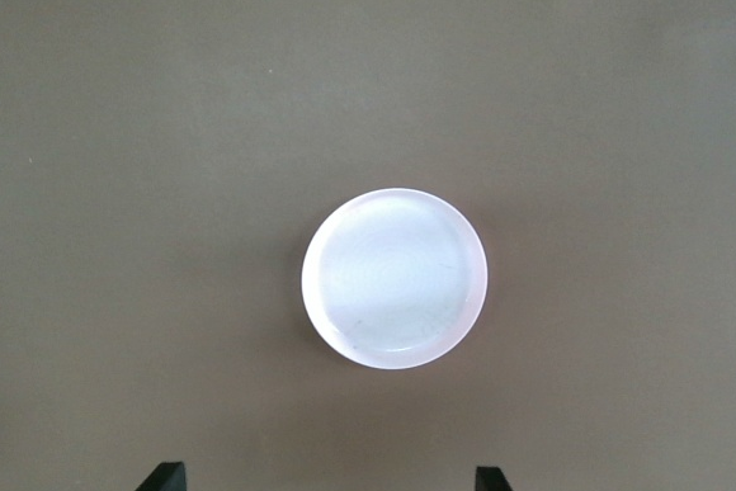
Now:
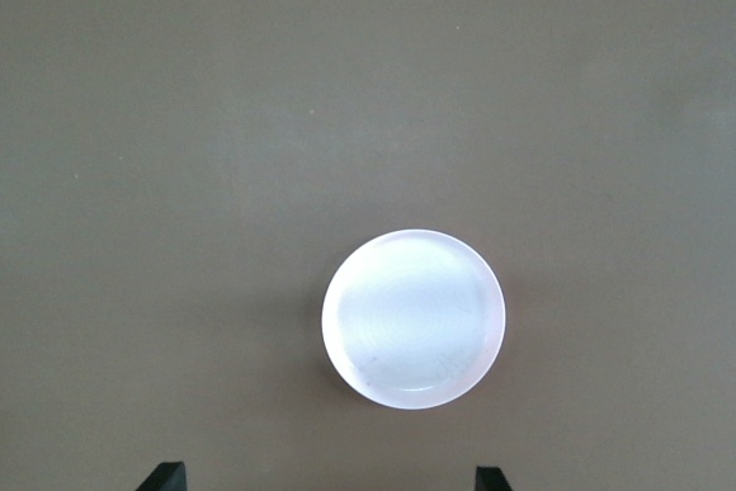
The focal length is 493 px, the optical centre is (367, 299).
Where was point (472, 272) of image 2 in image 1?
[451, 227]
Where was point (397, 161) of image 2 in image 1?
[365, 117]
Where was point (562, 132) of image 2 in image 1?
[536, 72]
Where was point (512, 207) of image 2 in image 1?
[487, 156]
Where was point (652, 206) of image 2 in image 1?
[632, 143]
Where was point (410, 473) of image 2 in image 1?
[404, 429]
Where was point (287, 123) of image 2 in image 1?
[246, 85]
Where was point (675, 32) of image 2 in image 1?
out of view
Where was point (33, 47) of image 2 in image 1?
out of view
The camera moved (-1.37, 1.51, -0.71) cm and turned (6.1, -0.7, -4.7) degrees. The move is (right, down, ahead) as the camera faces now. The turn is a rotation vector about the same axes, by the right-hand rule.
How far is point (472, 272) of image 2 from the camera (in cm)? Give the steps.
Match in image 1: (451, 227)
Lens distortion: small
With the camera's turn undone = (451, 227) rotated by (-6.1, 0.7, 4.7) degrees = (460, 287)
Disparity in y = 287 - 272 = 15 px
Pixels from centre = 287 - 299 = -12 px
Depth = (focal length · move down - pixels from centre · move ahead) / disparity = (493 · 1.51 - (-12) · (-0.71)) / 15 = (744.43 - 8.52) / 15 = 735.91 / 15 = 49.1 cm
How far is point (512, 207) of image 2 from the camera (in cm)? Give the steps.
Match in image 1: (487, 156)
Lens distortion: small
With the camera's turn undone = (487, 156) rotated by (-6.1, 0.7, 4.7) degrees = (499, 221)
Disparity in y = 221 - 207 = 14 px
Pixels from centre = 221 - 299 = -78 px
Depth = (focal length · move down - pixels from centre · move ahead) / disparity = (493 · 1.51 - (-78) · (-0.71)) / 14 = (744.43 - 55.38) / 14 = 689.05 / 14 = 49.2 cm
